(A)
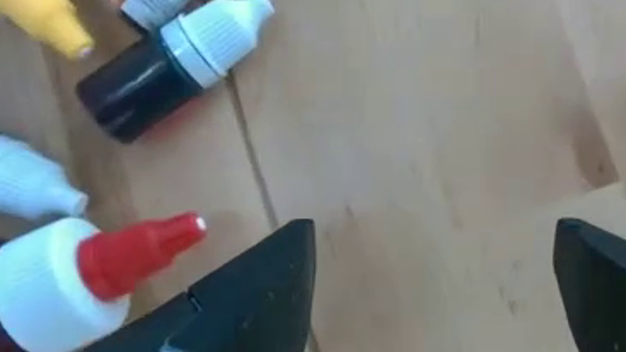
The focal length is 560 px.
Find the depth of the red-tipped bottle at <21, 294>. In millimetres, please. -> around 111 millimeters
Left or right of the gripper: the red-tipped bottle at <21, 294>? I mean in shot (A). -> left
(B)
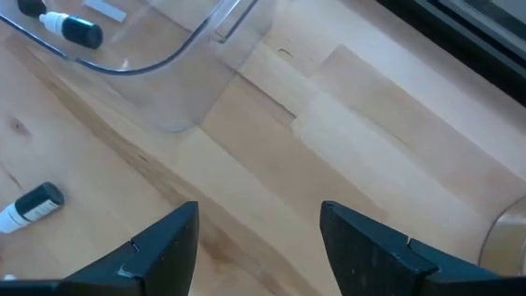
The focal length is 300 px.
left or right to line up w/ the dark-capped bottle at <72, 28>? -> left
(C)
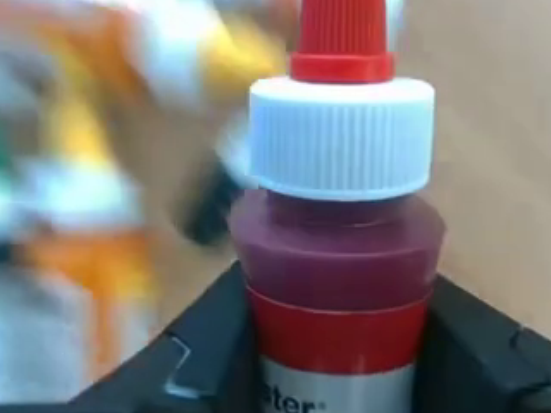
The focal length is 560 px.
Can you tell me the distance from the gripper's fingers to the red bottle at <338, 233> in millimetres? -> around 37 millimeters
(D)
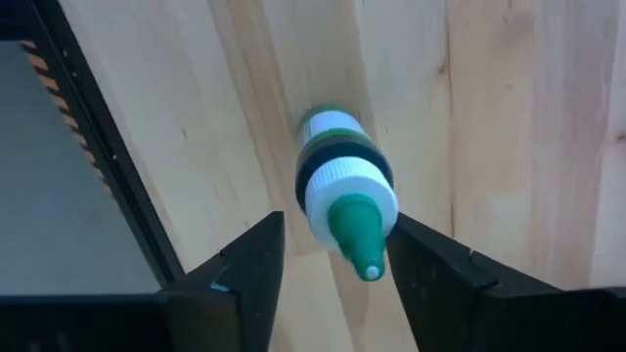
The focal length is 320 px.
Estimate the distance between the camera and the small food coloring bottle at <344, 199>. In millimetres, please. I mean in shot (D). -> around 84 millimeters
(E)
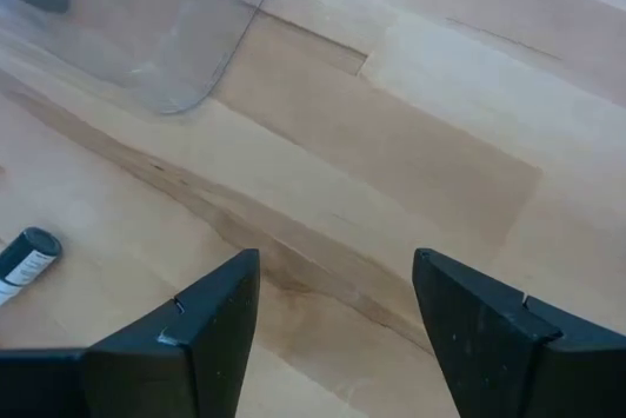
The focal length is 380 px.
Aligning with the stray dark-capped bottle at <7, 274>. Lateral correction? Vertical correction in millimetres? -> left: 151 millimeters, down: 37 millimeters
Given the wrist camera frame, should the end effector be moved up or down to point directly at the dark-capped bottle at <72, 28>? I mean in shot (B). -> up
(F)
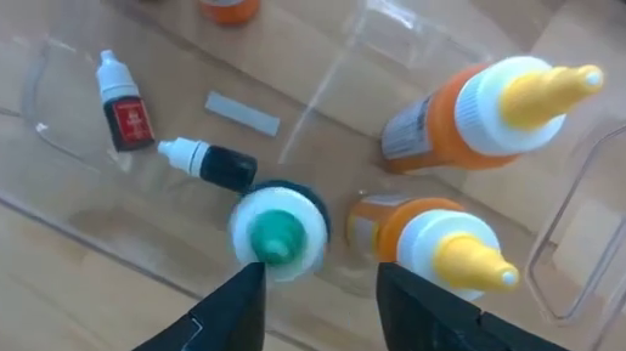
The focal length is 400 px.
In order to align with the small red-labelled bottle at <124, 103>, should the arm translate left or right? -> left
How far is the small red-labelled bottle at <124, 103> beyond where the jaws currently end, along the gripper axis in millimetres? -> around 97 millimeters
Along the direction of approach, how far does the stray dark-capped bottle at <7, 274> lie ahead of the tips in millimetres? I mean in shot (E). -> around 58 millimeters
